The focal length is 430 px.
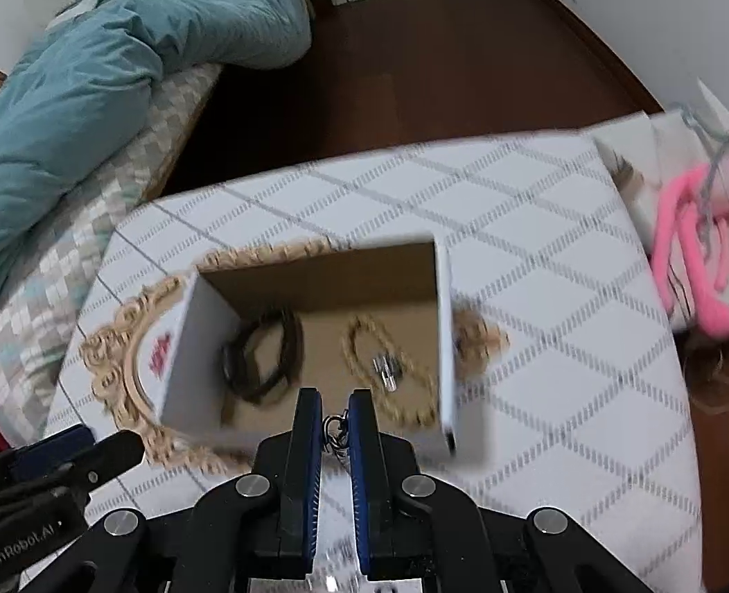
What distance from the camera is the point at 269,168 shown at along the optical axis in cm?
118.3

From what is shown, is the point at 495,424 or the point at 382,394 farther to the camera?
the point at 382,394

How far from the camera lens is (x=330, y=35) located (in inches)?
63.72

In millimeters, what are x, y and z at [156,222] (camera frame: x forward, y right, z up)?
(460, -245, 88)

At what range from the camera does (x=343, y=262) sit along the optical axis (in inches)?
11.07

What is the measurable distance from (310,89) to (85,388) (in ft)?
4.313

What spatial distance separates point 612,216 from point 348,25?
5.832 ft

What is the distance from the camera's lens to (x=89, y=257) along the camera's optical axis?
1.529 feet

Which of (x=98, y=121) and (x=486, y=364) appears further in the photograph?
(x=98, y=121)

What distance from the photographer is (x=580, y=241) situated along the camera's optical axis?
309mm

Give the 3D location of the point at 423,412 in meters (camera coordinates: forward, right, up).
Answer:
(0.268, 0.039, -0.075)

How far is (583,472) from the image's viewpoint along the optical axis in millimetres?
224

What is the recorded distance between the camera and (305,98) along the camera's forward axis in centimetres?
134.6

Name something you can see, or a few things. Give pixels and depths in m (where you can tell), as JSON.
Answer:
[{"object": "white open box", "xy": [192, 363], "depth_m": 0.276}, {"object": "pink plush toy", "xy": [712, 210]}, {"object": "gold bead bracelet", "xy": [393, 370]}, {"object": "black bracelet", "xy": [265, 356]}, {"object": "teal quilt", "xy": [60, 113], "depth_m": 0.435}, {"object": "ornate gold-framed floral tray", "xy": [129, 370], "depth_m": 0.353}]

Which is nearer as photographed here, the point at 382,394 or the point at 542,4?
the point at 382,394

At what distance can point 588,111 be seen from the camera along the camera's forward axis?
1.011 metres

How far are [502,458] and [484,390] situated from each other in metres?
0.048

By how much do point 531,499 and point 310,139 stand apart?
3.844ft
